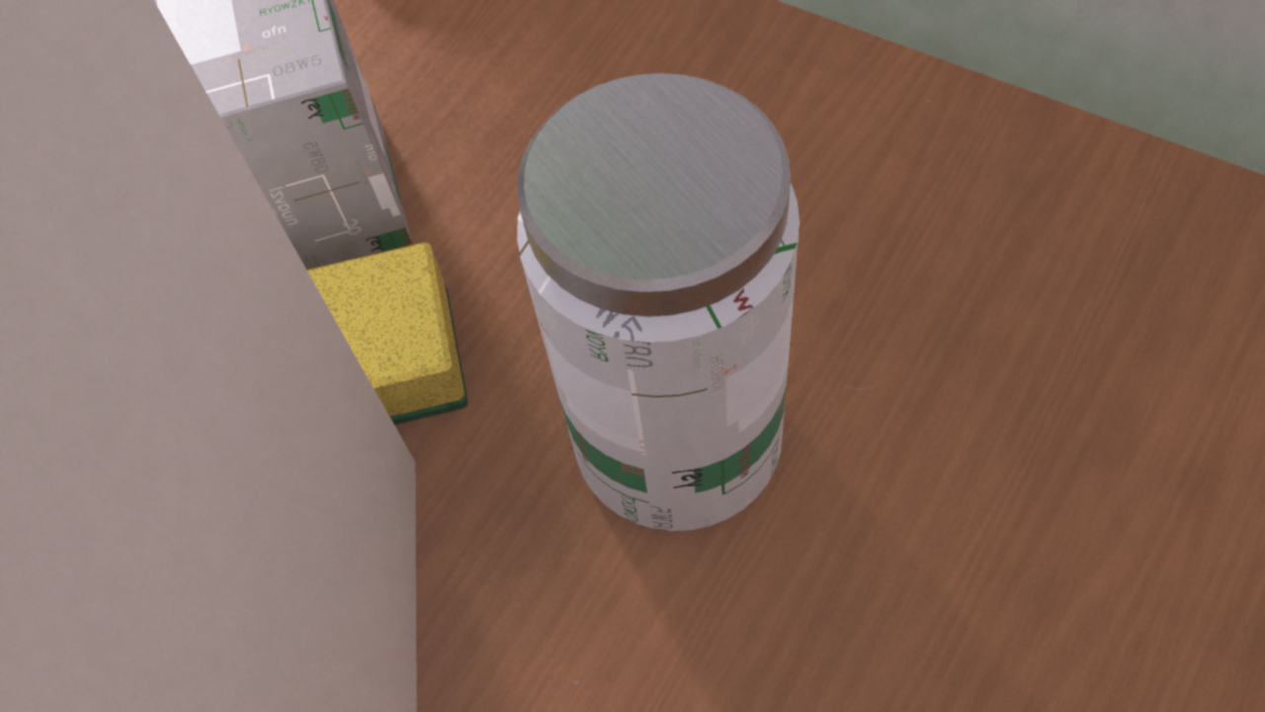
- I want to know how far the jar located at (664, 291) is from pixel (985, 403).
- 188 millimeters
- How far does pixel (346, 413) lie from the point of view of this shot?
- 336 millimeters
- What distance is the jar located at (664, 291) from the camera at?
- 271 millimeters
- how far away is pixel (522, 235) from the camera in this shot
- 302 millimeters
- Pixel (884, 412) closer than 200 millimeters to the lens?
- no
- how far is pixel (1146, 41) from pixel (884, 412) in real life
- 216 millimeters
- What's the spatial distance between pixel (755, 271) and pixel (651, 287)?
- 28 millimeters
